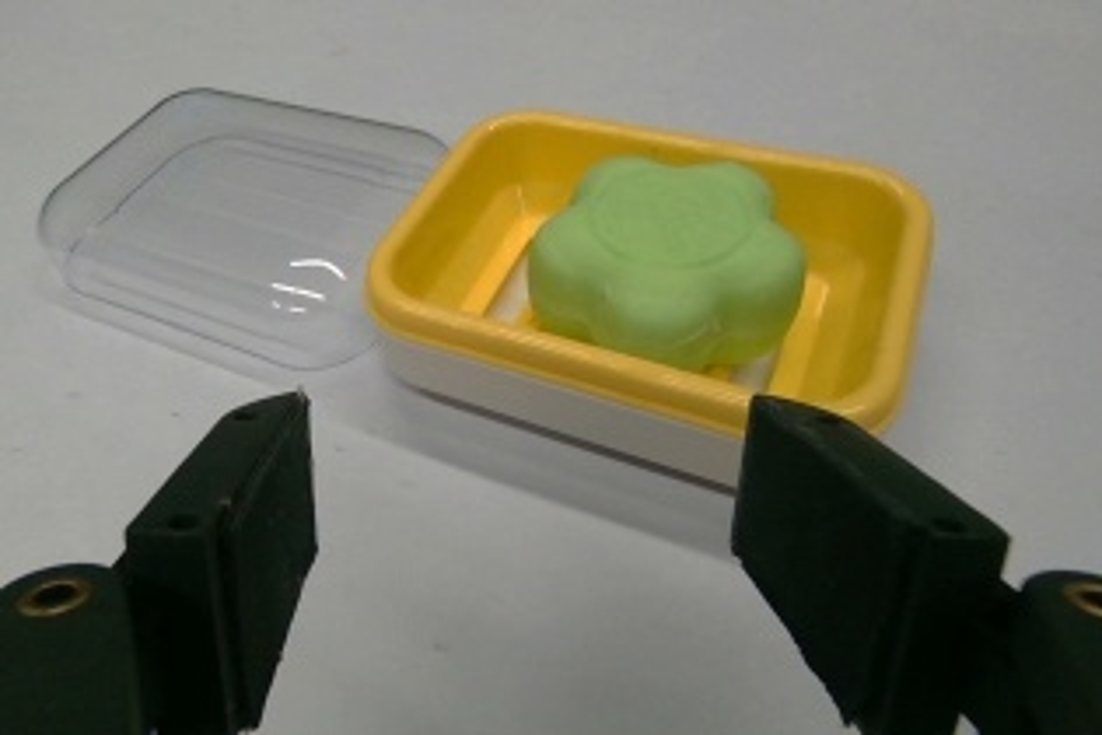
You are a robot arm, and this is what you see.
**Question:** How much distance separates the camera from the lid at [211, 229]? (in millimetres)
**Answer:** around 273 millimetres

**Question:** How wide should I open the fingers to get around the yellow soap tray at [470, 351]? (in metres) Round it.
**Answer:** around 0.13 metres

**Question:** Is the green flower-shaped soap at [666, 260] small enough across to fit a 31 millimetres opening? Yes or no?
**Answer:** no

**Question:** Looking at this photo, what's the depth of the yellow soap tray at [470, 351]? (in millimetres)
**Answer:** around 183 millimetres

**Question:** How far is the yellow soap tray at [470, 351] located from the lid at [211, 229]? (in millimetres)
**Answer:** around 139 millimetres

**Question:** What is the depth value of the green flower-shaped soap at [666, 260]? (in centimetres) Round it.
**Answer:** around 17 centimetres

